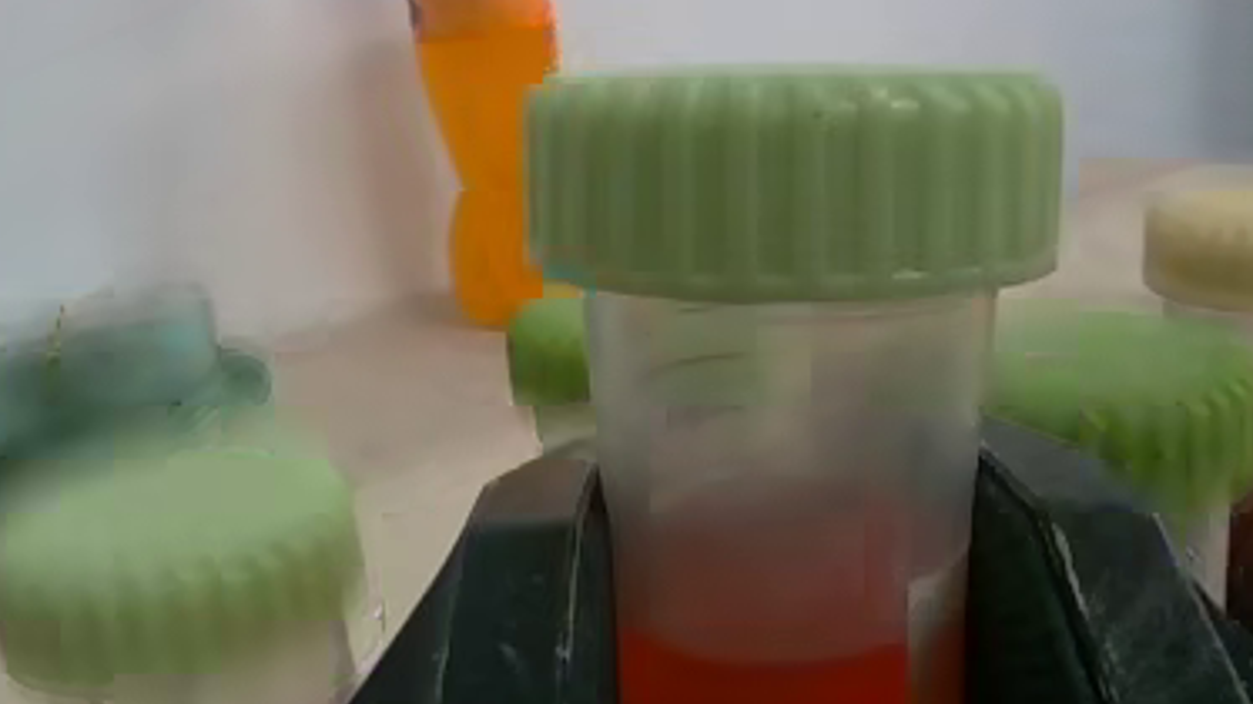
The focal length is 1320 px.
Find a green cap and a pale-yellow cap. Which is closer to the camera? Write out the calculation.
Green cap: pixel (839, 182), depth ~ 7.0 cm
Pale-yellow cap: pixel (1247, 249), depth ~ 17.7 cm
Compare the depths: 7.0 < 17.7
Closer: green cap
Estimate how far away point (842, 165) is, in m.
0.070
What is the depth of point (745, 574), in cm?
8.1
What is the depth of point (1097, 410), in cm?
12.7
